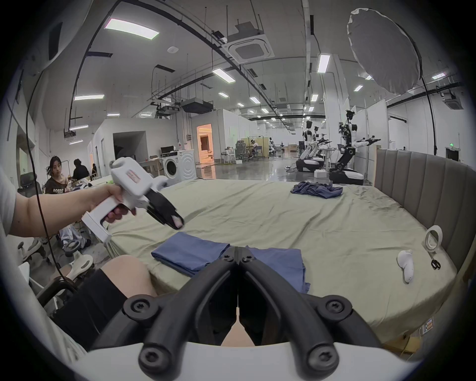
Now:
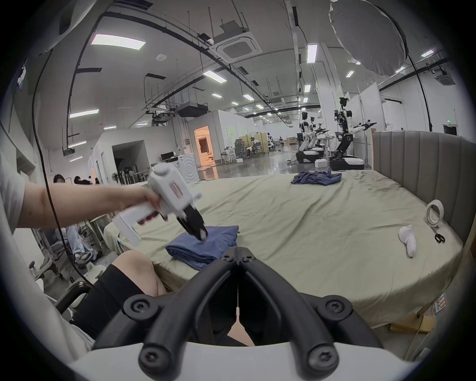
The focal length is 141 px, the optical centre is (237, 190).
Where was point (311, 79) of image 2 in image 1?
[319, 88]
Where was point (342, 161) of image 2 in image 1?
[342, 174]
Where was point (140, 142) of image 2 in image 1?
[141, 133]
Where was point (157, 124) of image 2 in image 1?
[160, 117]
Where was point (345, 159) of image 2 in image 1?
[345, 172]
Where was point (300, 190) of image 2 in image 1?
[300, 201]
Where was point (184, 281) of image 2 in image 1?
[170, 288]
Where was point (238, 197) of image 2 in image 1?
[235, 201]
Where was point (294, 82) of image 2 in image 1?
[302, 90]
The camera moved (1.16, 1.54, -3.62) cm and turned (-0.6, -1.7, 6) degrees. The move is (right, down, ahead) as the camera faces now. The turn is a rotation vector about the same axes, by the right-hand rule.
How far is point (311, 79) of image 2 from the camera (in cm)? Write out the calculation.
Same point in image 1: (319, 88)
Lens distortion: too large to triangulate
Depth by eye ≈ 492.8 cm
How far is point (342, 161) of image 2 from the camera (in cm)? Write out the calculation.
Same point in image 1: (342, 174)
Lens distortion: too large to triangulate
Depth by eye ≈ 207.6 cm
